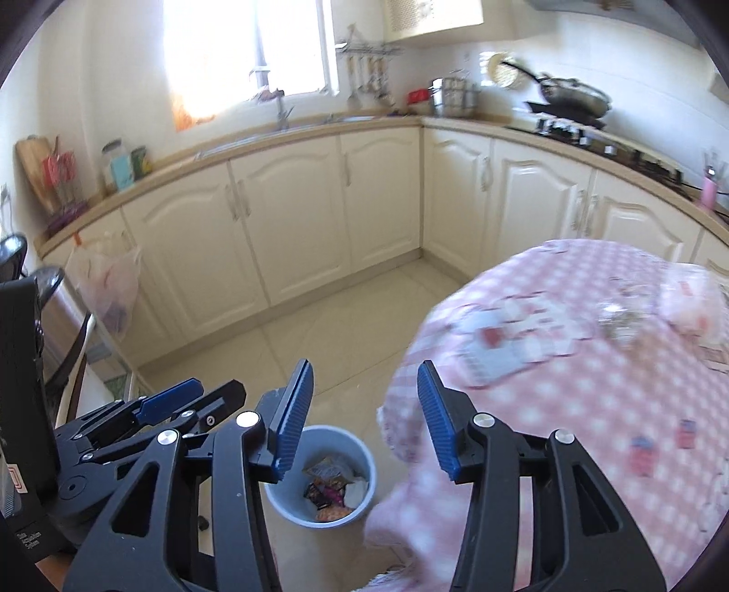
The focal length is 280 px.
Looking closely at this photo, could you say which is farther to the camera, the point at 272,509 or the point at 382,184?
the point at 382,184

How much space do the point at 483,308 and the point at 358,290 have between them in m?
1.21

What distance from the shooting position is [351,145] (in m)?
1.04

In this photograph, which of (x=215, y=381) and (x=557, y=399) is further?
(x=215, y=381)

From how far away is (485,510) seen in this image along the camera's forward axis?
0.144 ft

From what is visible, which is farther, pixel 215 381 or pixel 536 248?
pixel 215 381

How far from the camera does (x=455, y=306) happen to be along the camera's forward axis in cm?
24.0

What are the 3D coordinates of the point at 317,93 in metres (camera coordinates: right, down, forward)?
(-0.277, -1.232, 1.362)

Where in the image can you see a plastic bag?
(110, 283)

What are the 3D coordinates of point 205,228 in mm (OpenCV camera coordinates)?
(-585, -253, 905)

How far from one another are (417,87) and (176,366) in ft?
7.29

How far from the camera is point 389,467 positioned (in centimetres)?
74.0

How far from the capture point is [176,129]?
3.361ft

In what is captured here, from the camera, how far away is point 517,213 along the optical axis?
0.92 m

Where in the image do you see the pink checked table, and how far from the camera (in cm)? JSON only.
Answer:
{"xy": [570, 410], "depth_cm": 13.4}

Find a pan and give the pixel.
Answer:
(570, 98)

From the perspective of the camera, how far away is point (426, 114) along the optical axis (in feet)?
4.84

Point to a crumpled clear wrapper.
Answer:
(620, 319)

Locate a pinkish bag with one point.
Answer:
[688,305]

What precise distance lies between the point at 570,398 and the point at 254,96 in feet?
5.22

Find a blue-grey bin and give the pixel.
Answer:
(292, 506)

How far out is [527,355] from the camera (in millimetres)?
175

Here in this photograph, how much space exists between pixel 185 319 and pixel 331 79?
1.56 m
